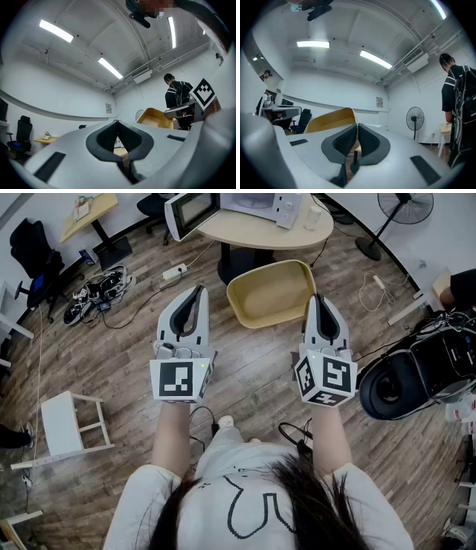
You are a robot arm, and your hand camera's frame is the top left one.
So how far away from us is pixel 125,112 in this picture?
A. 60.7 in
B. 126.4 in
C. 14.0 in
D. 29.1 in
B. 126.4 in
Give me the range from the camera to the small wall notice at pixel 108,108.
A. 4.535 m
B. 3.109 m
B. 3.109 m
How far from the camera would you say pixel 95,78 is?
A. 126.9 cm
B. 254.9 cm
B. 254.9 cm
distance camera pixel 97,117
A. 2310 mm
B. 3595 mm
A. 2310 mm
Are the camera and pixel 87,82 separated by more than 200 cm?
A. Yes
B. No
A. Yes
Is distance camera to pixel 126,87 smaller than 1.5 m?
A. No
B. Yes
A. No
